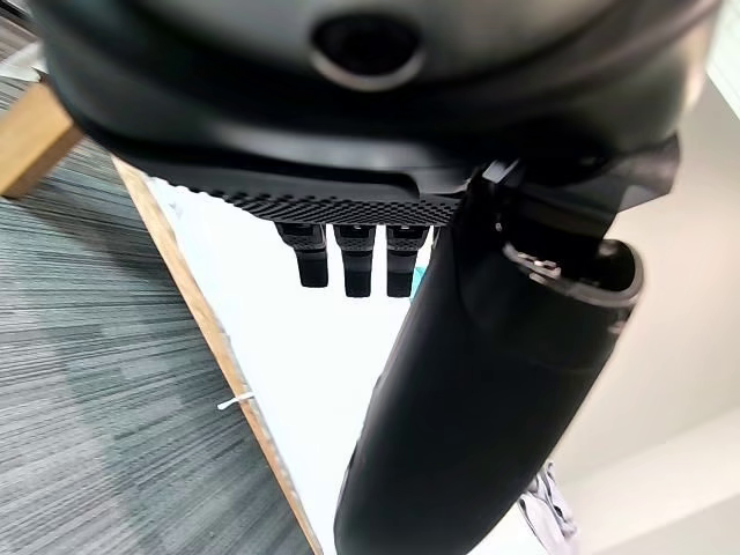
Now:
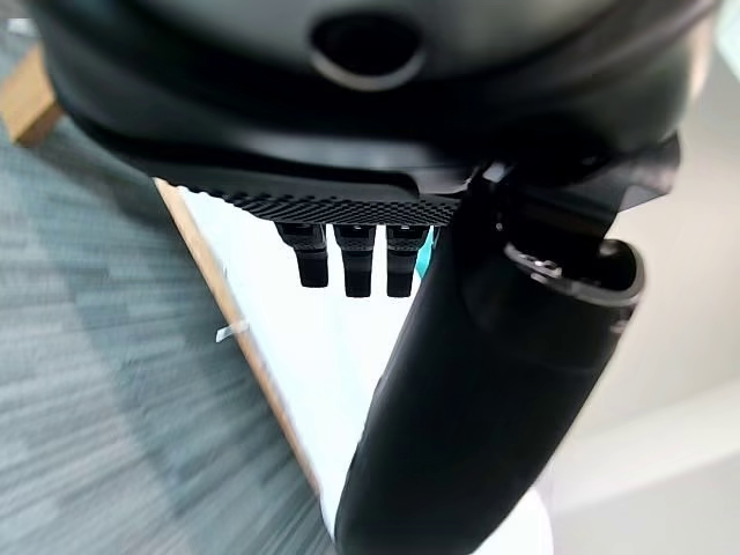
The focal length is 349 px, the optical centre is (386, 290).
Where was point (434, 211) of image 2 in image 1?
on the gripper
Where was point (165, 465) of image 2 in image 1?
[162, 551]
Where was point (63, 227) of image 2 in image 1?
[54, 290]
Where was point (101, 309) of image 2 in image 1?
[93, 377]
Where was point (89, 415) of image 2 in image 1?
[80, 501]
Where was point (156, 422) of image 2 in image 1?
[151, 501]
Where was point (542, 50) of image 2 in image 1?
on the gripper
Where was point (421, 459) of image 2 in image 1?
on the gripper
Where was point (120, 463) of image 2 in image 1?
[114, 553]
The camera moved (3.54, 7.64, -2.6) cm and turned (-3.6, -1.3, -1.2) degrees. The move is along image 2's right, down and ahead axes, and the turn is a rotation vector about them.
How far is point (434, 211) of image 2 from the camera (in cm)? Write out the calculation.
Match in image 1: it moves with the camera, so can't triangulate
Estimated depth: about 8.3 cm
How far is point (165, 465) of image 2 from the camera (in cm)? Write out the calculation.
Match in image 1: (162, 551)
Lens distortion: small
With the camera's turn undone = (162, 551) rotated by (3.6, 1.3, 1.2) degrees = (177, 511)
Parallax in y = 511 - 465 = 46 px
Pixels from centre = 511 - 290 = 221 px
Depth = (focal length * move down - pixels from centre * move ahead) / parallax = (349 * 7.64 - 221 * (-2.6)) / 46 = (2666.36 - (-574.6)) / 46 = 3240.96 / 46 = 70.5 cm
